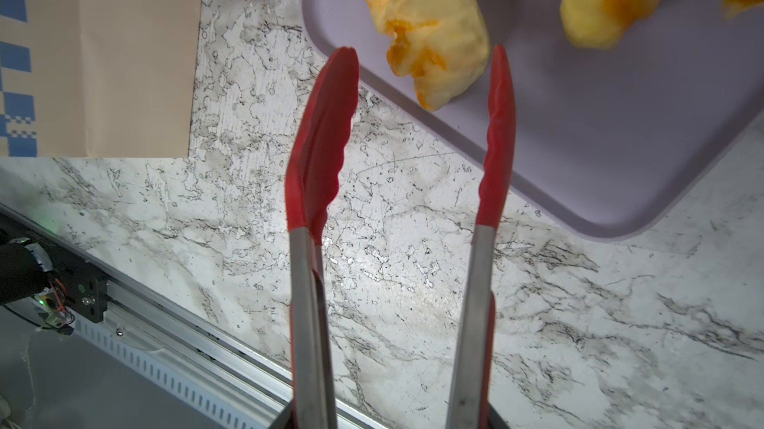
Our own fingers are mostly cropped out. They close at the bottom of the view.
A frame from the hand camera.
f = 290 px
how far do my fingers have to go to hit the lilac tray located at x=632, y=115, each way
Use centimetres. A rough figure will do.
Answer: right 14, up 8, forward 13
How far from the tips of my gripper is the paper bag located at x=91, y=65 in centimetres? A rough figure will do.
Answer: 27
